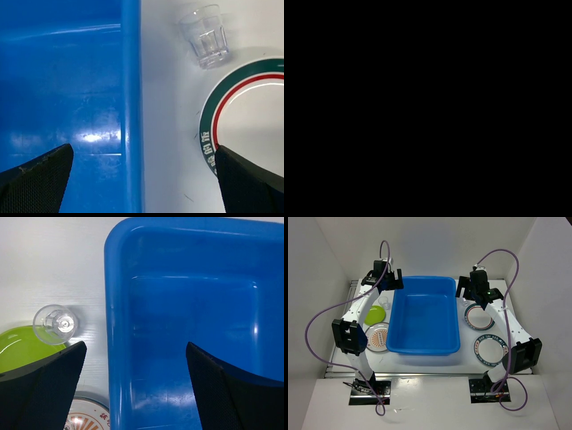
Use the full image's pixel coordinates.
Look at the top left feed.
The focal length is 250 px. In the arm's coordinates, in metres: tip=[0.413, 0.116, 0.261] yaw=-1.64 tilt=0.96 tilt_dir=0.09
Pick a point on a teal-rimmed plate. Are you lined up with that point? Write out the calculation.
Teal-rimmed plate: at (272, 121)
Going straight down, the gripper lands at: (183, 141)
Error right in the image: about 0.131 m
Error up in the image: about 0.030 m
Image right, in the arm's axes = (cos(yaw), sin(yaw)) = (cos(-1.64), sin(-1.64)) = (-0.069, -0.998)
Image up, in the arm's axes = (-sin(yaw), cos(yaw)) = (0.998, -0.069)
Move = error right * image right + error up * image up = 0.131 * (-0.069, -0.998) + 0.030 * (0.998, -0.069) = (0.021, -0.133) m
Goal = tip + move = (0.413, 0.116) + (0.021, -0.133) = (0.434, -0.017) m
Distance to move = sqrt(0.021^2 + (-0.133)^2) = 0.135 m
Lined up (within 0.02 m)? 0.135 >= 0.02, so no
